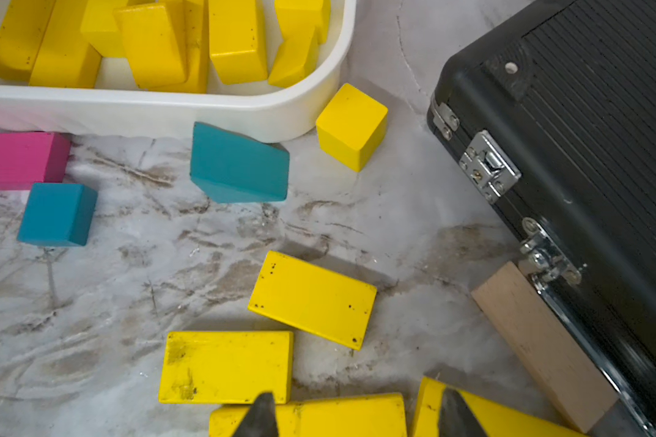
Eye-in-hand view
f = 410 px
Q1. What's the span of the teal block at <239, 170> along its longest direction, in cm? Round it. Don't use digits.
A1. Six centimetres

